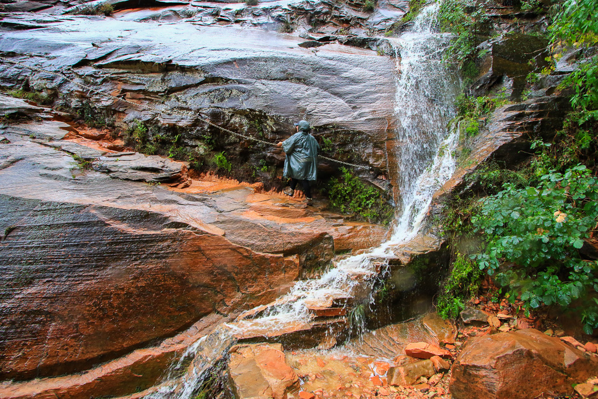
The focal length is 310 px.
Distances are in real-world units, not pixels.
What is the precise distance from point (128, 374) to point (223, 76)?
6920 millimetres

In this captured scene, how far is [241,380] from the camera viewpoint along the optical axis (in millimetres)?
3621

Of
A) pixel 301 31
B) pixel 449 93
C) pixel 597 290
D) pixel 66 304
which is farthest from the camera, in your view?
pixel 301 31

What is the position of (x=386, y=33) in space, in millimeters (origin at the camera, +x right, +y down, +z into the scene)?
(3315, -6255, 11539)

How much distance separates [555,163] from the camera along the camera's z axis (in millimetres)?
5617

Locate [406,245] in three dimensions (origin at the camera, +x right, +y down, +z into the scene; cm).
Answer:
(200, 86, 572)

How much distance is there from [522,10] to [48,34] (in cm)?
1471

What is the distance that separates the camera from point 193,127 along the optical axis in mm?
7609

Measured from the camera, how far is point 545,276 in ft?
13.4

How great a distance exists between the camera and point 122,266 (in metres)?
4.69

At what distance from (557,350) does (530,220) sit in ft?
5.22

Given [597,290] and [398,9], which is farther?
[398,9]

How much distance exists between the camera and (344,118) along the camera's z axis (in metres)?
7.57

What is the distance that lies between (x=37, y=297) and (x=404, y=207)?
6780mm

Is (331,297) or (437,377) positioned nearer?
(437,377)

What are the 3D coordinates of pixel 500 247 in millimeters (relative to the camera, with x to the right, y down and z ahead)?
(2862, 688, 4340)

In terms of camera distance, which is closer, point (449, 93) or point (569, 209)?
point (569, 209)

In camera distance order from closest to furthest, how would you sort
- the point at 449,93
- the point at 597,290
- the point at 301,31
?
1. the point at 597,290
2. the point at 449,93
3. the point at 301,31

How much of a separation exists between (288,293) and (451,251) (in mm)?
3065

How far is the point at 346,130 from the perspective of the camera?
24.4ft

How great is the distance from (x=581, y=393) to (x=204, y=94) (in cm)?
865

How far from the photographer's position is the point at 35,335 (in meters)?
4.14

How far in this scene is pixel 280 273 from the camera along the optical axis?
5.57 metres
